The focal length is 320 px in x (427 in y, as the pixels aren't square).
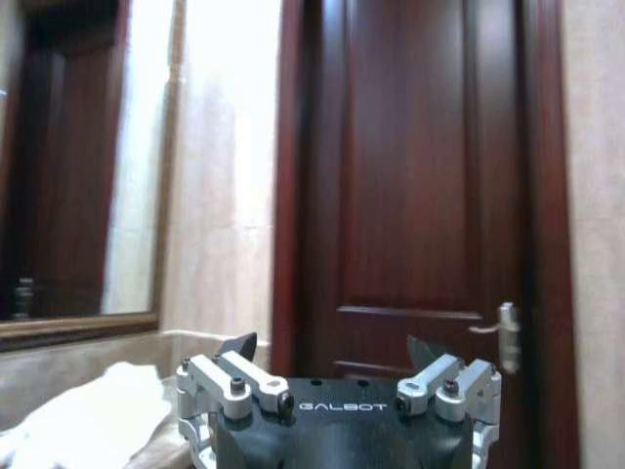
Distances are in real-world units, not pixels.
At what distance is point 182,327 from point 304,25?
34.75 inches

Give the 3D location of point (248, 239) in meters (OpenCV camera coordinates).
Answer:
(-0.221, 0.003, 1.052)

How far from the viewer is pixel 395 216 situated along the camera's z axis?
1.01 meters

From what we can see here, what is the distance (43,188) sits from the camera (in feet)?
4.84

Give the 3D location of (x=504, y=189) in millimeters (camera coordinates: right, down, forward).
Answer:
(549, -108, 919)

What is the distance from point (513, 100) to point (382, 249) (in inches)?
19.83

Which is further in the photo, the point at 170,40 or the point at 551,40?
the point at 170,40

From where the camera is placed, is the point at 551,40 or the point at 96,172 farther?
the point at 96,172

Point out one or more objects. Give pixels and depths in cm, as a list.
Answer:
- towel (93, 424): 60.7 cm

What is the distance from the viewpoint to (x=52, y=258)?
141.6 cm

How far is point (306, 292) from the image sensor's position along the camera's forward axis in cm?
106.9

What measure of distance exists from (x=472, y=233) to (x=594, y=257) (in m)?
0.28

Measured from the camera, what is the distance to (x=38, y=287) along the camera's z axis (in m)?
1.42

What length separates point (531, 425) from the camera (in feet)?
2.72

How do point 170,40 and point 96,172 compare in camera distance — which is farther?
point 96,172

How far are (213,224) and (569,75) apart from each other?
108.2cm

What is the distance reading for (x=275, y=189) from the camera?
3.318ft

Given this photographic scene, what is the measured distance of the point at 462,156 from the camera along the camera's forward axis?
3.168ft
